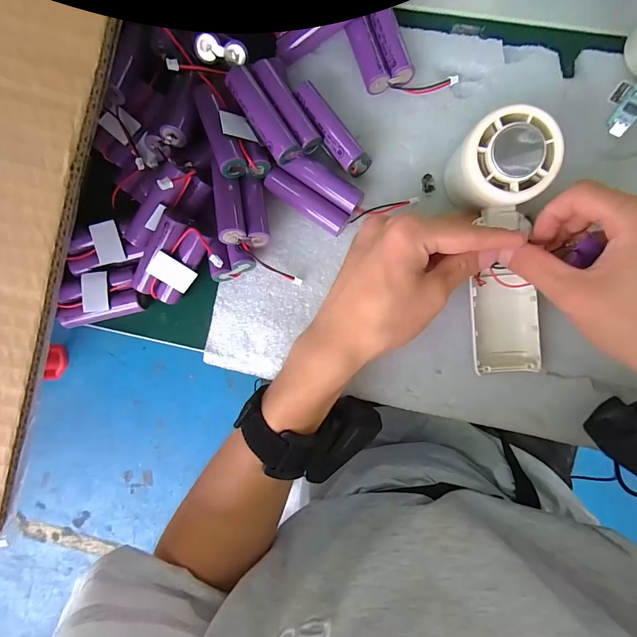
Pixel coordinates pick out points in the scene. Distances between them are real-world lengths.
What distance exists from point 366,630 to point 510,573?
0.087m

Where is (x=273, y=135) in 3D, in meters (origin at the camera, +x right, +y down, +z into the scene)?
(-0.029, -0.118, 0.237)

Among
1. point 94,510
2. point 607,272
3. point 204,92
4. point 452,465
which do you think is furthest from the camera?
point 94,510

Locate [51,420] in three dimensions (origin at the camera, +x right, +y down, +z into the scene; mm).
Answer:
(-761, 289, 1047)

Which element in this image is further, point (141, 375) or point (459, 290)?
point (141, 375)

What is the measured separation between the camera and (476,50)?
27.6cm

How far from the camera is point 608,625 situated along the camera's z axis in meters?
0.194

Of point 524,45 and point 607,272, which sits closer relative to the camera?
point 607,272

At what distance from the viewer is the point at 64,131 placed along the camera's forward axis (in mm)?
144

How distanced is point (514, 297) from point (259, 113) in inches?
8.32

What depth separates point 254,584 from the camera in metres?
0.237

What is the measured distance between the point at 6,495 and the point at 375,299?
18.8cm

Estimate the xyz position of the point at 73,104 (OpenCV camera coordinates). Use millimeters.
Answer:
(-96, -84, 143)

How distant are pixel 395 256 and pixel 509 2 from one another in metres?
0.249

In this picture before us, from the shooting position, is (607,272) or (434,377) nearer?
(607,272)

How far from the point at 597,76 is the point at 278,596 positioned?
420 mm

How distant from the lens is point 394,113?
0.275m

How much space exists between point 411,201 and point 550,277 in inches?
4.23

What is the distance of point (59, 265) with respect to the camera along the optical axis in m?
0.149

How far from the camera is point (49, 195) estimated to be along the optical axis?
14.3 cm

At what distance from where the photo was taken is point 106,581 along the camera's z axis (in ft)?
0.695

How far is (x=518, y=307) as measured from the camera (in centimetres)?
25.4

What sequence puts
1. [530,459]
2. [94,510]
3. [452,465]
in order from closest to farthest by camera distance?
[452,465] → [530,459] → [94,510]
